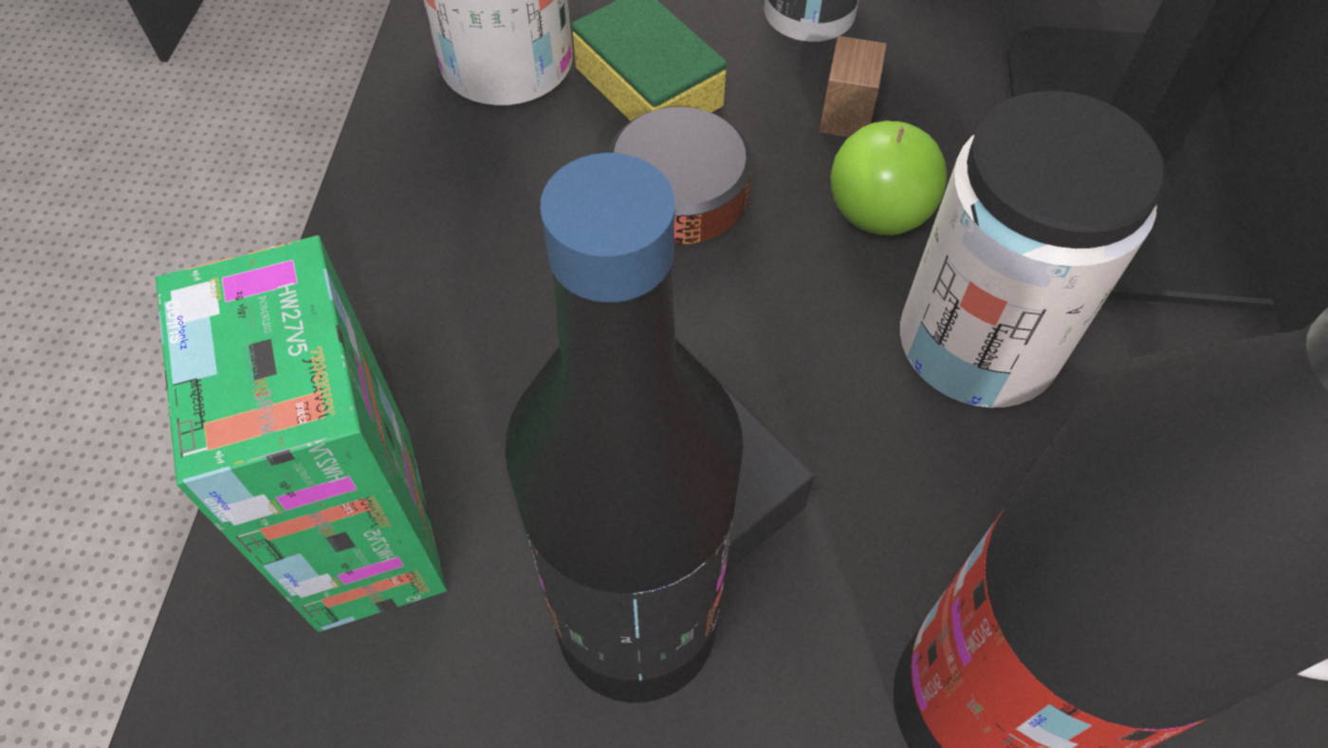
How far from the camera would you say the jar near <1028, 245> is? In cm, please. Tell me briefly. About 43.3 centimetres.
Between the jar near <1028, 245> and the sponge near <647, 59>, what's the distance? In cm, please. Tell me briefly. approx 29.2 centimetres
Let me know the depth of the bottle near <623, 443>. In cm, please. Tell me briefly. Close to 28.0 centimetres.
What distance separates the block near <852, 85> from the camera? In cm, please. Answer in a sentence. I'd estimate 61.0 centimetres.
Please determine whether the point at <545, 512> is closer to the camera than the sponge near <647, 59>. yes
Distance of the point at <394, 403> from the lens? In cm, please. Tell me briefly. 50.0 centimetres.
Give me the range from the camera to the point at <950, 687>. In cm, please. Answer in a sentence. The point at <950, 687> sits about 38.1 centimetres away.
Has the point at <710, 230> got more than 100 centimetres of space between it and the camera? no
